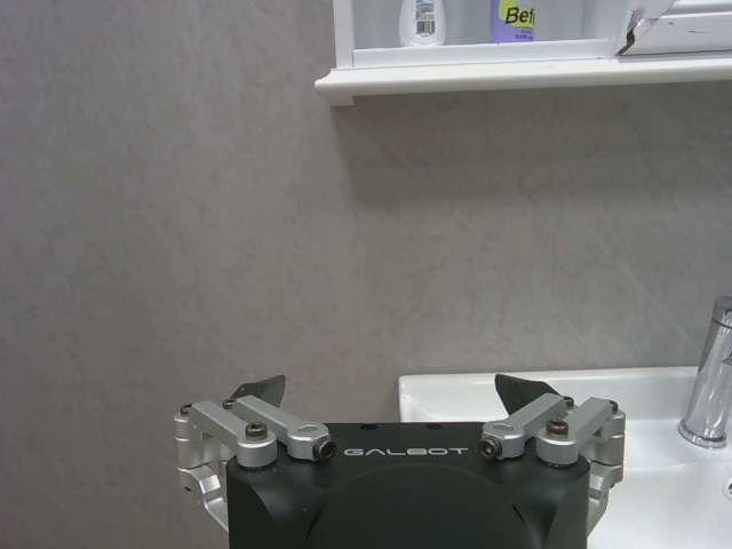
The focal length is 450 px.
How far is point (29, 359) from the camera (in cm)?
64.7
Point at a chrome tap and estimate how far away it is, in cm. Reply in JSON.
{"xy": [702, 428], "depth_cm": 56.8}
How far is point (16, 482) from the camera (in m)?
0.700
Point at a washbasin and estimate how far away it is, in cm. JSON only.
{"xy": [671, 502], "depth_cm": 53.5}
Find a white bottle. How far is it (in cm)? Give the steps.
Pixel: (423, 16)
Endpoints: (399, 23), (445, 23)
Span in the image = 445 - 399 = 46 px
Actual span ≈ 4.7 cm
Distance from the camera = focal length × actual span / span in the image = 450 × 4.7 / 46 = 46.0 cm
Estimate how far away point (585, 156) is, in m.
0.555
